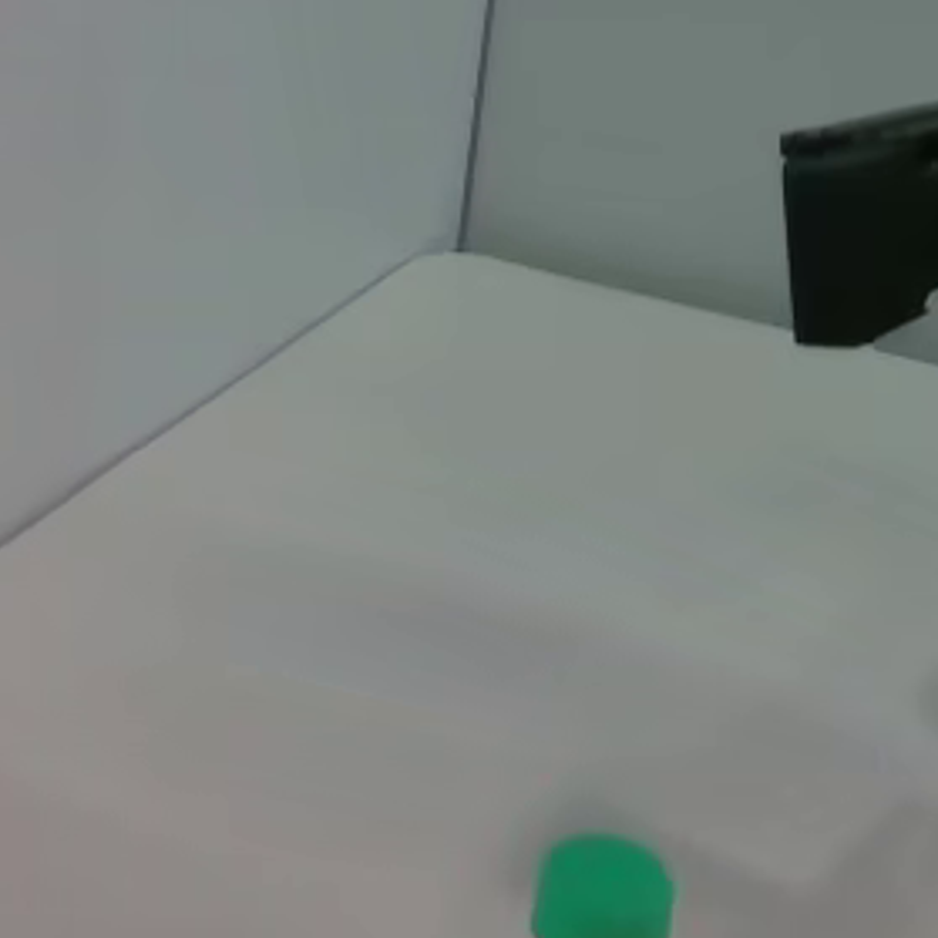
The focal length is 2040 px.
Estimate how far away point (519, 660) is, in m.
0.567
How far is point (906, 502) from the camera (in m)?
0.706
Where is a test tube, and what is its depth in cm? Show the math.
Pixel: (603, 912)
Endpoints: (536, 911), (670, 911)
Size in the image = 670 - 536 = 134 px
Real size ≈ 1.9 cm
Depth = focal length × real size / size in the image = 2040 × 1.9 / 134 = 28.9 cm
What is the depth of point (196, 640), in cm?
55.2
